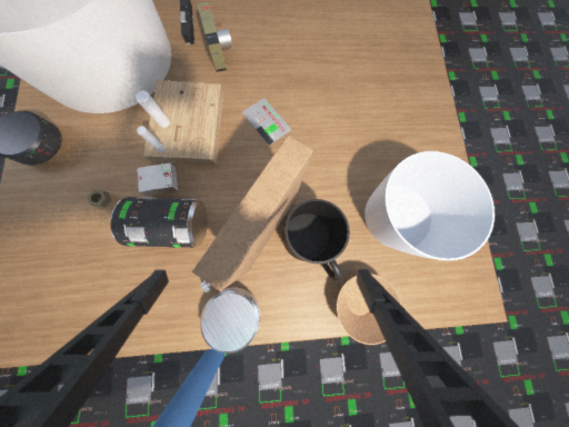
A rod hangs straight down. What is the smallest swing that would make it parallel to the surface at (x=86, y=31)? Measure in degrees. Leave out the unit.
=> 0
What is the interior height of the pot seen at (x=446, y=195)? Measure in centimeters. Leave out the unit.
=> 9.4
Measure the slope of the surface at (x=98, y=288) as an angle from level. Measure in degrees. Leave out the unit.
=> 0
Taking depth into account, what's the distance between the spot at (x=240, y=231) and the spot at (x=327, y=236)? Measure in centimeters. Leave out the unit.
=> 21.8
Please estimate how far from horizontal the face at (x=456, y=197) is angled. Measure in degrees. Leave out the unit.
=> 81
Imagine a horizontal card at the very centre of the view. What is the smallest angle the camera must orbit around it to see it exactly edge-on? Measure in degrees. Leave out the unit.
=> 79
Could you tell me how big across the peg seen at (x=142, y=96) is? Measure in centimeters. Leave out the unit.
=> 2.0
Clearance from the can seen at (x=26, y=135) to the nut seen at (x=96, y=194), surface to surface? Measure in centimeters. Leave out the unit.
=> 10.6
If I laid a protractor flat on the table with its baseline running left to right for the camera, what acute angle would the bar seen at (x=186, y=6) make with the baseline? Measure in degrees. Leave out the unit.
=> 83
